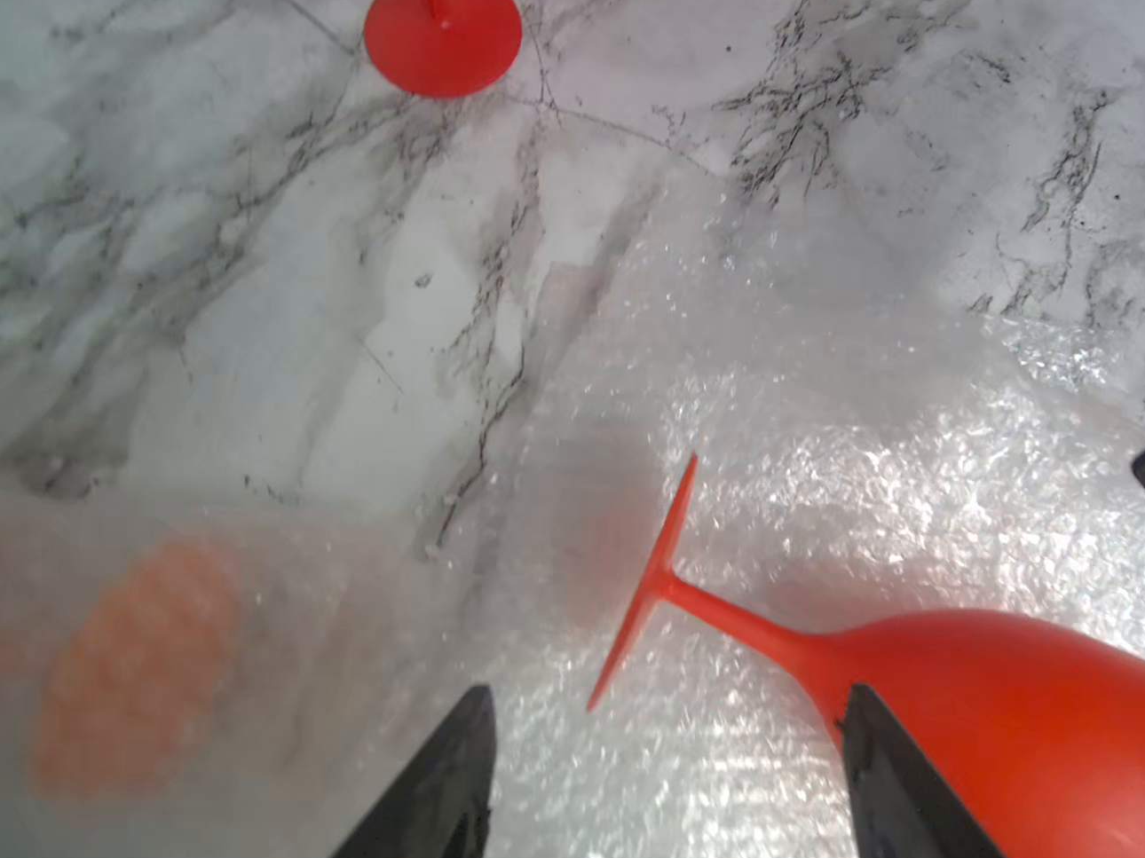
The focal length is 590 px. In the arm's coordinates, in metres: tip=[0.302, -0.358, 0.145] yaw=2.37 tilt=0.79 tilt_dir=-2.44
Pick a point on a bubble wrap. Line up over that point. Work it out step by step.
Bubble wrap: pixel (919, 443)
Going straight down, the gripper lands at: (625, 646)
Error right in the image ≈ 0.120 m
Error up in the image ≈ 0.071 m
Image right, in the arm's axes = (cos(yaw), sin(yaw)) = (cos(2.37), sin(2.37)) = (-0.717, 0.697)
Image up, in the arm's axes = (-sin(yaw), cos(yaw)) = (-0.697, -0.717)
Move = error right * image right + error up * image up = 0.120 * (-0.717, 0.697) + 0.071 * (-0.697, -0.717) = (-0.136, 0.033) m
Goal = tip + move = (0.302, -0.358) + (-0.136, 0.033) = (0.166, -0.325) m
Distance to move = sqrt((-0.136)^2 + 0.033^2) = 0.140 m
Lined up before moving (within 0.02 m)? 0.140 >= 0.02, so no
